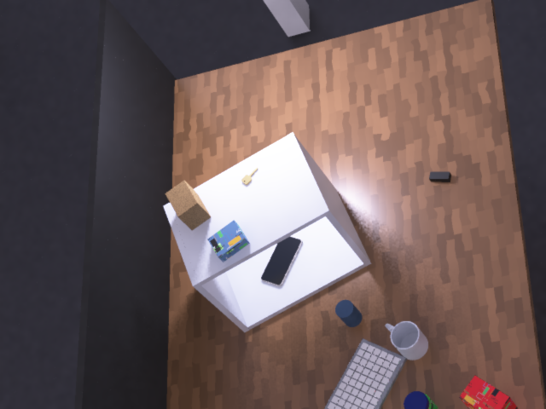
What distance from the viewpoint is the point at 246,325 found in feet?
10.829

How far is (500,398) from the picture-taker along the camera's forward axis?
9.135 ft

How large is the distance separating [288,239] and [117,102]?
1.949 feet

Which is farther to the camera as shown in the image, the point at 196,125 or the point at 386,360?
the point at 196,125

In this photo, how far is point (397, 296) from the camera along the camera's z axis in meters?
3.183

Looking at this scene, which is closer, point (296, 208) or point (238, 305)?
point (296, 208)

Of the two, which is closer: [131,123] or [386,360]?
[386,360]

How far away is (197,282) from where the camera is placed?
10.038 ft

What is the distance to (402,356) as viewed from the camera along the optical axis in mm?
3087

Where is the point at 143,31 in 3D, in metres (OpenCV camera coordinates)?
(-0.524, -0.700, 5.095)

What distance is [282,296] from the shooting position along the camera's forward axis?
3.296m

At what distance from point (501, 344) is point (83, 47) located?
2736mm

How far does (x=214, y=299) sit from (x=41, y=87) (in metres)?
2.313

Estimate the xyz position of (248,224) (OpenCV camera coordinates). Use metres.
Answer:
(-0.060, 0.049, 3.078)

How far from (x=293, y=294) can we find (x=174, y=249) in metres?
0.421

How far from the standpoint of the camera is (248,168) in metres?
3.156

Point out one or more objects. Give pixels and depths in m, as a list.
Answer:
- phone (281,261): 3.338 m
- block (439,176): 3.271 m

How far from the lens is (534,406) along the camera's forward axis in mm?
2914
